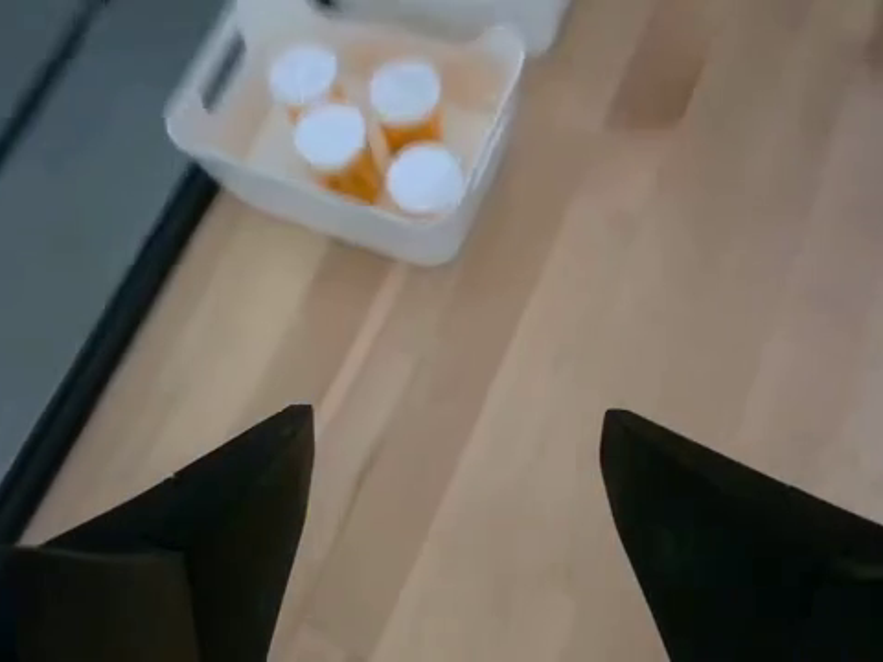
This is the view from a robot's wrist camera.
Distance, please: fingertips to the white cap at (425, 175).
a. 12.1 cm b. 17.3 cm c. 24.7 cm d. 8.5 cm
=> c
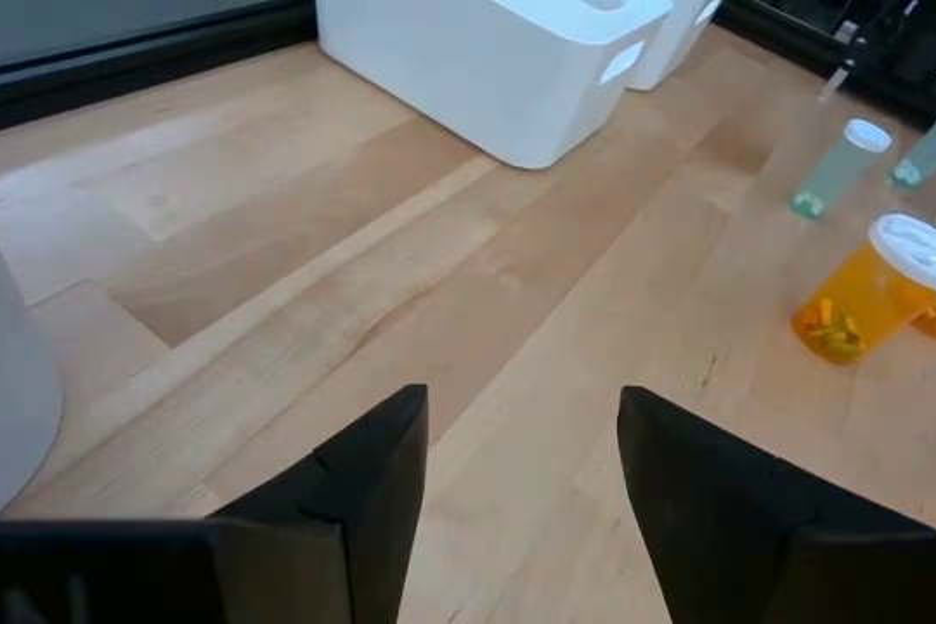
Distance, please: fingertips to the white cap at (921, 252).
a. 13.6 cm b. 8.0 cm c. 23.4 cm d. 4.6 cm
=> c
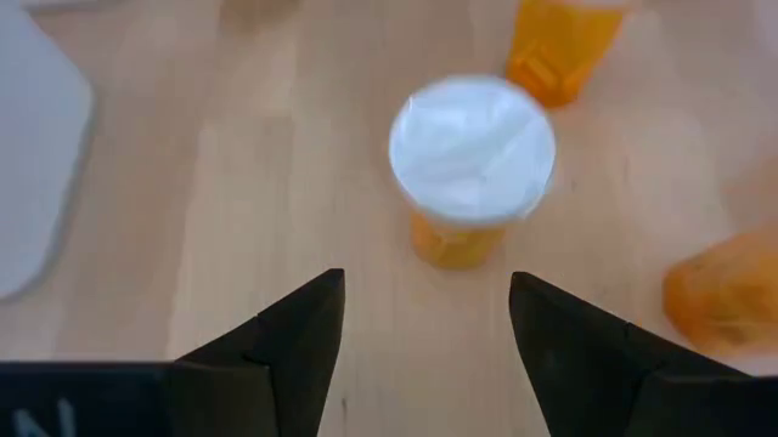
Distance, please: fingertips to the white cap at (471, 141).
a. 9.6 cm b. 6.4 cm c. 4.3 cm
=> c
